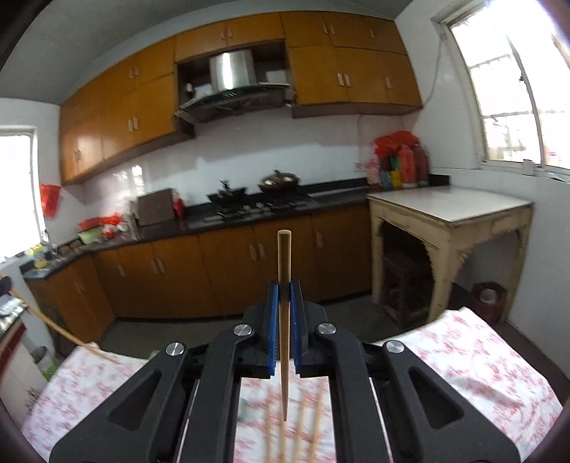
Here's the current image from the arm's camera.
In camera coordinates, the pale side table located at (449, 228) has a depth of 0.59m.
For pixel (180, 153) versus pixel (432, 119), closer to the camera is pixel (432, 119).
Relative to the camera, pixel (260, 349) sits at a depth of 0.07m.
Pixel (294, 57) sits 1.27m from the camera.
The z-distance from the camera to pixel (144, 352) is 1.17m.
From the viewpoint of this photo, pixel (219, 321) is 1.55m away.
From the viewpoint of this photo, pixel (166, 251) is 1.38m away.
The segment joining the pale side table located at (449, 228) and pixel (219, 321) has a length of 1.59m.
